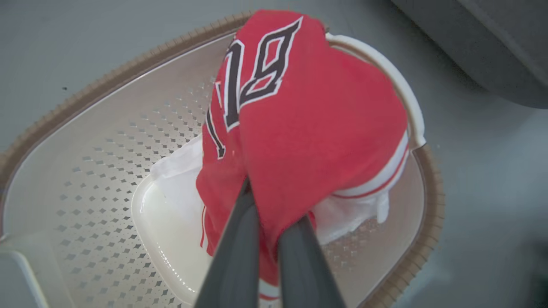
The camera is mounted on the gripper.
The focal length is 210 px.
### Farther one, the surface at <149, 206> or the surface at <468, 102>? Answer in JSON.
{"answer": "surface at <468, 102>"}

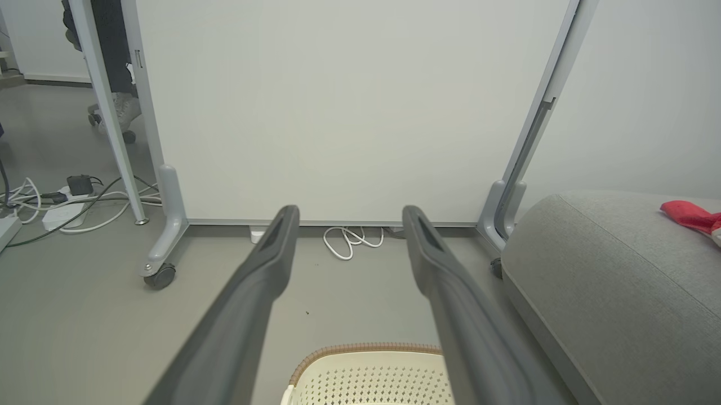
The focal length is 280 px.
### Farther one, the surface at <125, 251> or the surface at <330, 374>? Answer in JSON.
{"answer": "surface at <125, 251>"}

